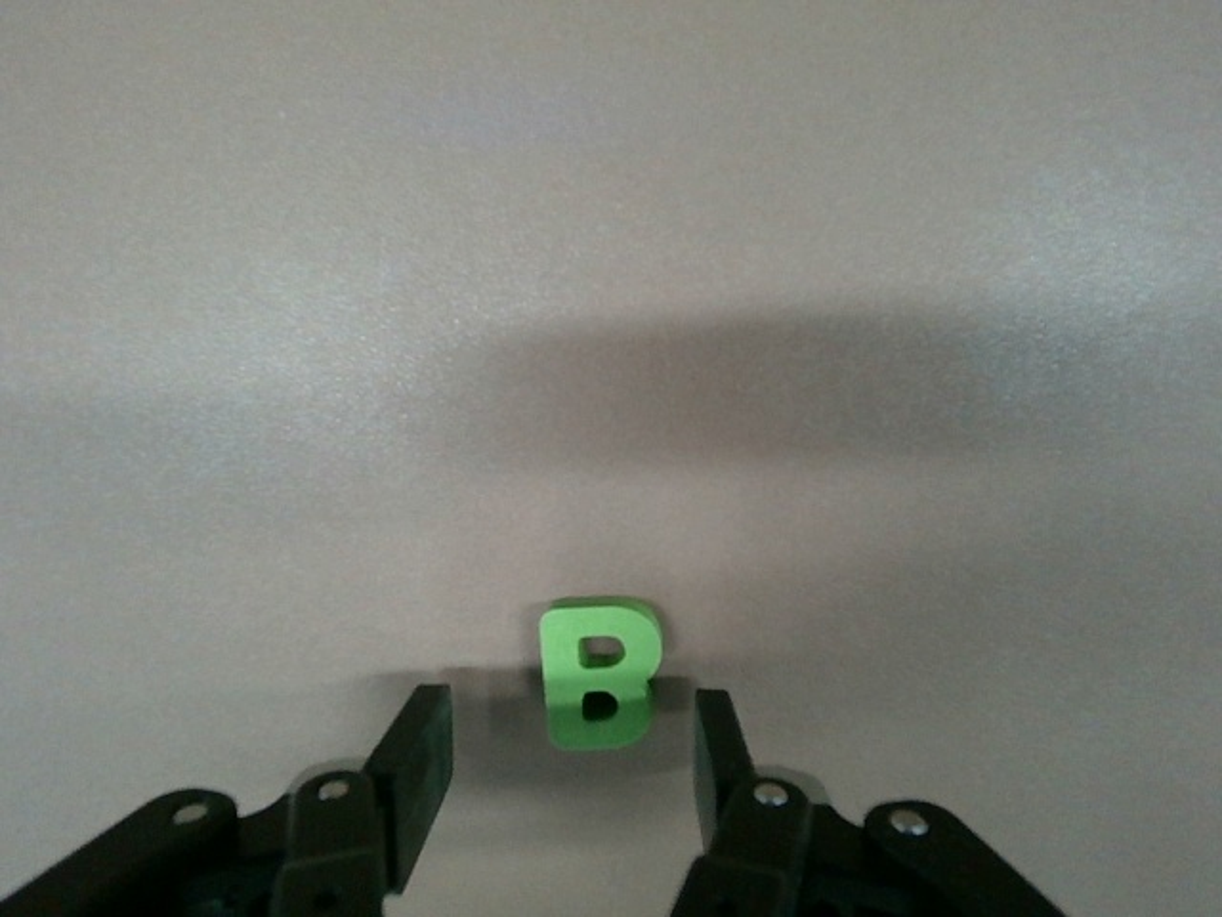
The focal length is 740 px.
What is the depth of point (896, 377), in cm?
15.2
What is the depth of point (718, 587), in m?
0.158
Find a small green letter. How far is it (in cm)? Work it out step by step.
Position in the image: (600, 644)
Edges: (601, 598), (601, 747)
Size in the image = 747 − 598 = 149 px
Physical size ≈ 3.2 cm
Distance from the camera = focal length × physical size / size in the image = 740 × 3.2 / 149 = 15.9 cm
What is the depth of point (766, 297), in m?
0.150
